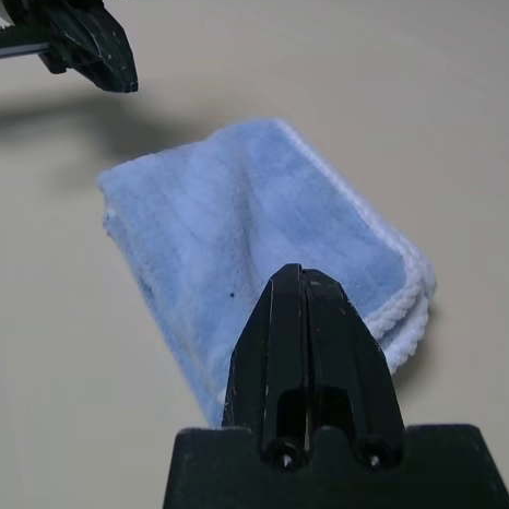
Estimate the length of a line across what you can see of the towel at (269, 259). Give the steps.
Actual size ≈ 12.4 cm
Edges: (156, 320), (371, 206)
Size in pixels = √((371 − 156)² + (320 − 206)²) = 243 px
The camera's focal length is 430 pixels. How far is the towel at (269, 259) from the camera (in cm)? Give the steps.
Distance = focal length × actual size ÷ size in pixels = 430 × 12.4 ÷ 243 = 21.9 cm
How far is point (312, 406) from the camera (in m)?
0.080
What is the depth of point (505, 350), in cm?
20.5
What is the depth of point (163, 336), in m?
0.204
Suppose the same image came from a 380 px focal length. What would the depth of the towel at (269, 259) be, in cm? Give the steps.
Distance = focal length × actual size ÷ size in pixels = 380 × 12.4 ÷ 243 = 19.4 cm
